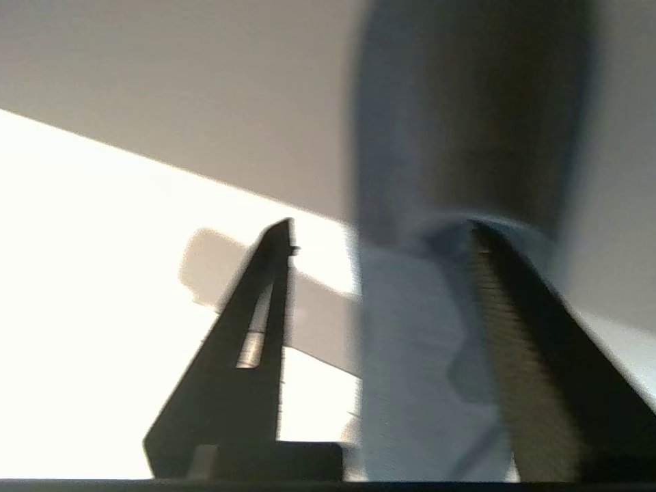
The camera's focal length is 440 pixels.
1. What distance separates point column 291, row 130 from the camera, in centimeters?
23.9 centimeters.
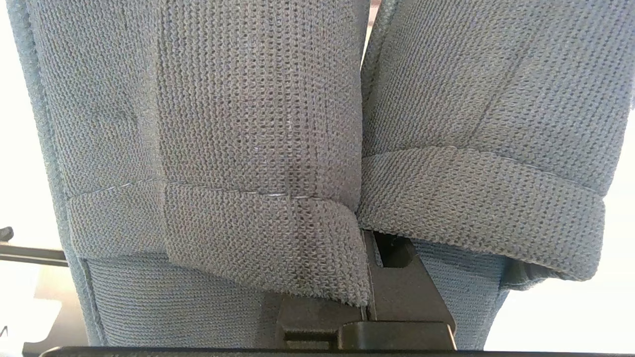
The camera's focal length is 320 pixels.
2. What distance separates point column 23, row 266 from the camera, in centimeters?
33.0 centimeters.
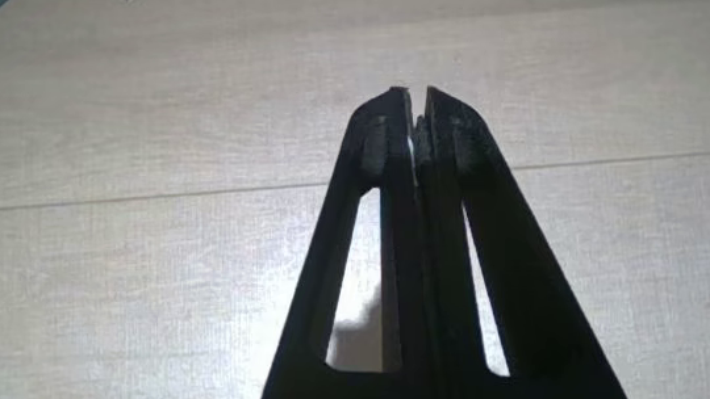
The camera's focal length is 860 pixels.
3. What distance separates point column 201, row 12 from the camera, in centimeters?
69.0 centimeters.
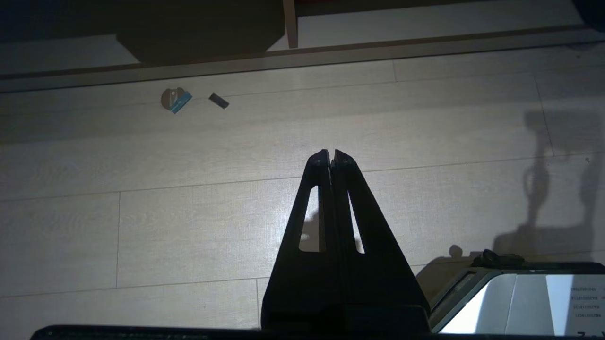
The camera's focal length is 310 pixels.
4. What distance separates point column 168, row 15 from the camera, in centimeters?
64.7 centimeters.
